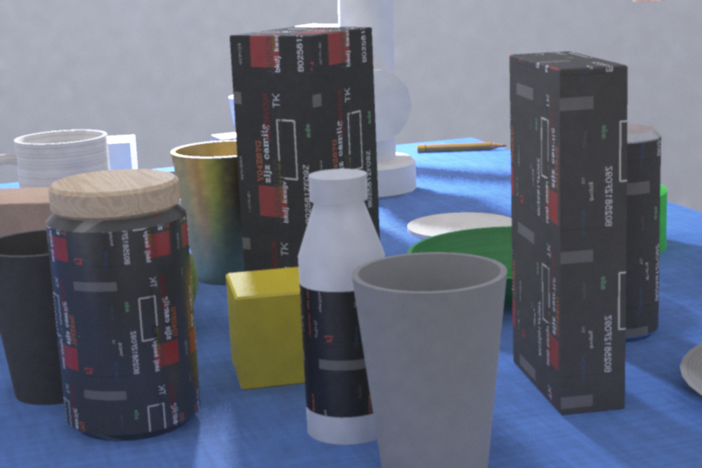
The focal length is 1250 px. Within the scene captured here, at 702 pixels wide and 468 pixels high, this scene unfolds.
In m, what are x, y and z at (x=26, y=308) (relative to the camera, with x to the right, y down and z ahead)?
(-0.184, 0.042, 0.710)

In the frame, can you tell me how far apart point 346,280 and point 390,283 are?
0.025 meters

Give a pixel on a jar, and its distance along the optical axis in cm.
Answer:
[123, 303], 64.9 cm

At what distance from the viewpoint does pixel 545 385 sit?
0.706m

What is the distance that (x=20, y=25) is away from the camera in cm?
388.6

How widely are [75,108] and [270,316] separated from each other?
3.367m

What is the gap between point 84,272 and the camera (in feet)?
2.122

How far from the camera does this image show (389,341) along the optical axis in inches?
22.60

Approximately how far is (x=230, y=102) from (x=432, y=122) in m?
2.709

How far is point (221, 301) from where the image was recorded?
0.927 metres

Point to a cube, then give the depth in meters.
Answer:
[265, 327], 0.734 meters

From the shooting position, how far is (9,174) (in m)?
3.983

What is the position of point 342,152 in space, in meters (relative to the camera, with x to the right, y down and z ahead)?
(-0.006, -0.055, 0.843)

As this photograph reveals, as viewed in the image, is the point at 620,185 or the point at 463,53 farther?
the point at 463,53

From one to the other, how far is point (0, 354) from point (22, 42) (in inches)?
127.69

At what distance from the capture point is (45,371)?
28.49 inches

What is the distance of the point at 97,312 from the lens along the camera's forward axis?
2.134 ft

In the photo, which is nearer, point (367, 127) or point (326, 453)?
point (326, 453)

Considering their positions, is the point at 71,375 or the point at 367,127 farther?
the point at 367,127
